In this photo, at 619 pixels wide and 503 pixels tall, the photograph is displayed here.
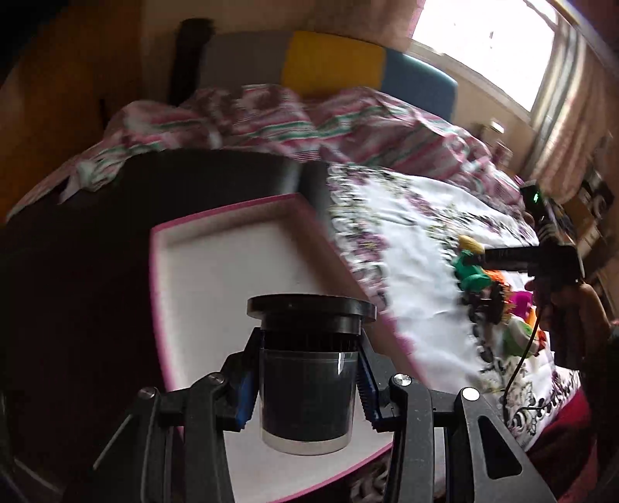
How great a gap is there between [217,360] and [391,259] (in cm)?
24.6

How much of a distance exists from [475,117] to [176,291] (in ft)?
5.384

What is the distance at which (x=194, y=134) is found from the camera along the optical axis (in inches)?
18.81

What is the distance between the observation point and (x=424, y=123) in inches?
21.26

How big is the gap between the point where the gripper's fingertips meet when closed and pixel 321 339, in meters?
0.044

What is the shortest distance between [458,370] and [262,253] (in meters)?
0.265

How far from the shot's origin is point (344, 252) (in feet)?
0.975

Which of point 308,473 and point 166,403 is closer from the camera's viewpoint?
point 166,403

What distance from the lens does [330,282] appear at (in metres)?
0.259

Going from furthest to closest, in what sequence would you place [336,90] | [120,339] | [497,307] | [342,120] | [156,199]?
[336,90], [342,120], [156,199], [497,307], [120,339]

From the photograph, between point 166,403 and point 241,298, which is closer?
point 166,403

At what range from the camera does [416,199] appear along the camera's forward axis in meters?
0.432

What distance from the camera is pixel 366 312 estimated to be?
0.317ft

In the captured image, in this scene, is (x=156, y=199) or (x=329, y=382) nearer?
(x=329, y=382)

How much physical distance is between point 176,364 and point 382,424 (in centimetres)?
18.5

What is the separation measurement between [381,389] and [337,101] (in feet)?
2.667

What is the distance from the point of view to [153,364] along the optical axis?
0.179m

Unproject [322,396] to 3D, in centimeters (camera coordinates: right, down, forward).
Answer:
(0.6, 4.8, 8.2)

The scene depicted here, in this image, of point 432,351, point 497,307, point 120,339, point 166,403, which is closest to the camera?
point 166,403

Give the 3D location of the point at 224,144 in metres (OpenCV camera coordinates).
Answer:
(-0.224, -0.341, 0.551)

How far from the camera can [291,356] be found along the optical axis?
8.5 centimetres

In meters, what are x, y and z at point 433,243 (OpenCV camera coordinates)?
(0.210, -0.046, 0.355)

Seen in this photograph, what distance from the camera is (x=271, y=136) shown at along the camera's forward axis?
55.0cm

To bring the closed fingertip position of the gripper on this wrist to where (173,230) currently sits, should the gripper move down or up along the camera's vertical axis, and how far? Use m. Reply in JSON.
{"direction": "up", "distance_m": 0.083}

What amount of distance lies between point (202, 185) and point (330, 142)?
411mm

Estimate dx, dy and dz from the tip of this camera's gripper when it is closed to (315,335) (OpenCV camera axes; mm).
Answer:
(3, -10, -42)

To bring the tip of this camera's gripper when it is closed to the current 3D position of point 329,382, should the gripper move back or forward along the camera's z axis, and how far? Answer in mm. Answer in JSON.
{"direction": "back", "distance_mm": 47}
